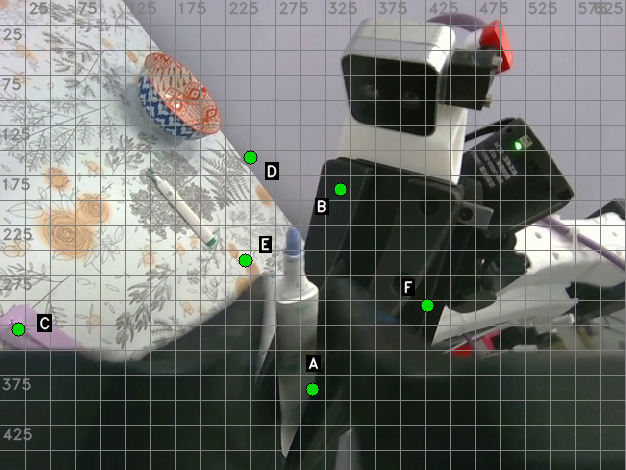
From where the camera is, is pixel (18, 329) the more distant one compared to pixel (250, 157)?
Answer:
no
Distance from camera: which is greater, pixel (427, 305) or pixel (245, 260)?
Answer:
pixel (245, 260)
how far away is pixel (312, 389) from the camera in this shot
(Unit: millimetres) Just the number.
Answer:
130
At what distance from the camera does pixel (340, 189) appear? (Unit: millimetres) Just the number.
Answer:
169
